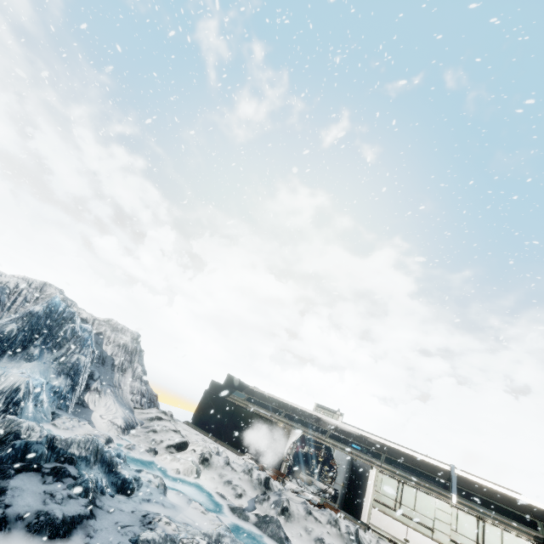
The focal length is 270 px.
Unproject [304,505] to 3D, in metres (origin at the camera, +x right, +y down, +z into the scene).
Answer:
(1.63, 11.64, 13.57)

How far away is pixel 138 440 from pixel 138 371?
7369mm

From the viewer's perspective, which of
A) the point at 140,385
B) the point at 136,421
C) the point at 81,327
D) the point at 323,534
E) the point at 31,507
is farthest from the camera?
the point at 140,385

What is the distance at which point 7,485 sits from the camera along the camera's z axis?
21.5 ft

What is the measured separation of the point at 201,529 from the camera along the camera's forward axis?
919 centimetres

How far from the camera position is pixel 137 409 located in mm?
19703

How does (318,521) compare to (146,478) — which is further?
(318,521)

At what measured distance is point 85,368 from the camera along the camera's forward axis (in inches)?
679

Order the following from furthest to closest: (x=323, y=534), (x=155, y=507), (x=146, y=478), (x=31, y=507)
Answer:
(x=323, y=534) > (x=146, y=478) > (x=155, y=507) > (x=31, y=507)

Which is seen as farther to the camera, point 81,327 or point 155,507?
point 81,327

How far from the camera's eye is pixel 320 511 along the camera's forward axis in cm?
1373

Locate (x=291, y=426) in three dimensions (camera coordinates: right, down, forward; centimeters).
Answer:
(144, 1112, 1961)

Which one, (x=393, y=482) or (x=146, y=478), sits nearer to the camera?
(x=146, y=478)

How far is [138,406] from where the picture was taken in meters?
20.1

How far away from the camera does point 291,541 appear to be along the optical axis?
11570 mm

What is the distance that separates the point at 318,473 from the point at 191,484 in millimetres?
13872

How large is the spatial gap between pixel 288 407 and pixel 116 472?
15.4m

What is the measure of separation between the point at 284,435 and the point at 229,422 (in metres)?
4.78

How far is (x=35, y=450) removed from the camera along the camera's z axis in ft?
25.1

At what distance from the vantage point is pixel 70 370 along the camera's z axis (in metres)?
16.0

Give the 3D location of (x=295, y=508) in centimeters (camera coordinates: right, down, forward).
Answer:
(114, 1157, 1329)

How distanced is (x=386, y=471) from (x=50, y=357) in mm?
20848

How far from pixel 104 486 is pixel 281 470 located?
1287cm
